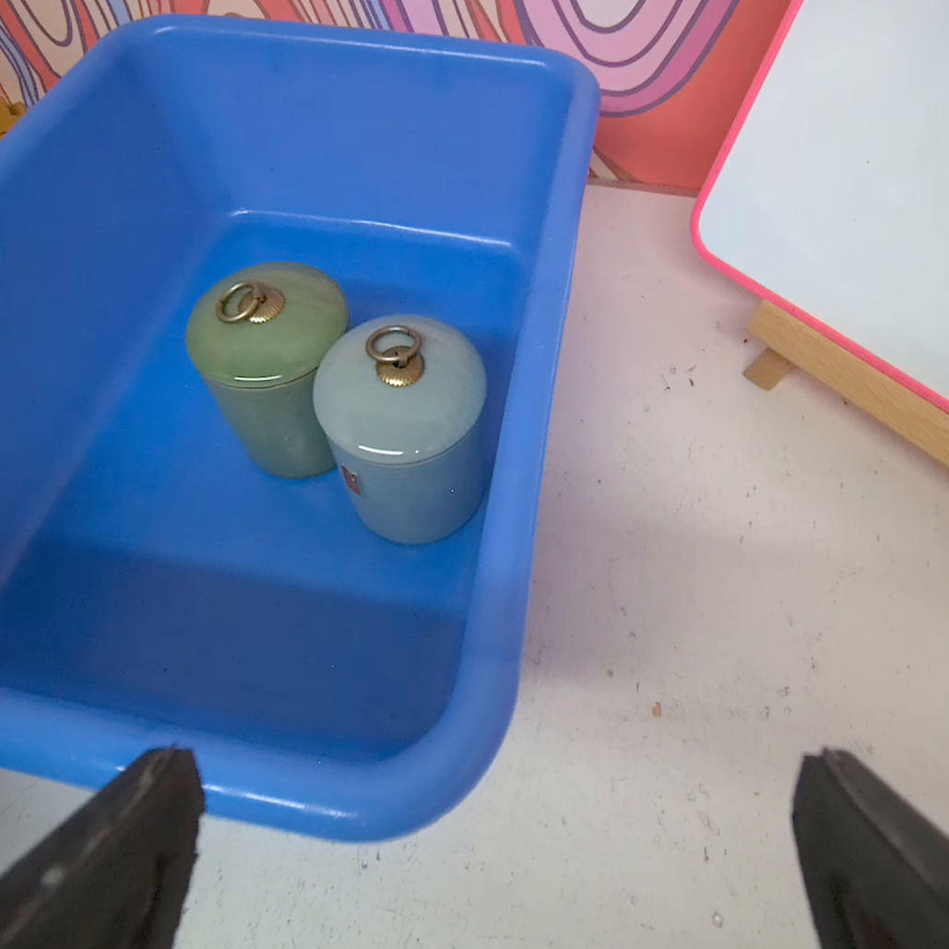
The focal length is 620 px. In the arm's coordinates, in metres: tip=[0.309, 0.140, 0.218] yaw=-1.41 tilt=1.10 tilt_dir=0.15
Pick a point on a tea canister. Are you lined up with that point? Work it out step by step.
Tea canister: pixel (400, 375)
Going straight down, the gripper lands at: (504, 874)
Gap right in the picture ≈ -0.051 m
Gap up in the picture ≈ 0.168 m
Picture right, in the arm's axes = (cos(yaw), sin(yaw)) = (cos(-1.41), sin(-1.41)) = (0.160, -0.987)
Picture up, in the arm's axes = (-sin(yaw), cos(yaw)) = (0.987, 0.160)
Move = gap right × picture right + gap up × picture up = -0.051 × (0.160, -0.987) + 0.168 × (0.987, 0.160) = (0.158, 0.077) m
New position = tip + move = (0.309, 0.140) + (0.158, 0.077) = (0.467, 0.217) m
Distance to move = √(0.158² + 0.077²) = 0.176 m
Lined up (within 0.02 m)? 0.176 ≥ 0.02, so no
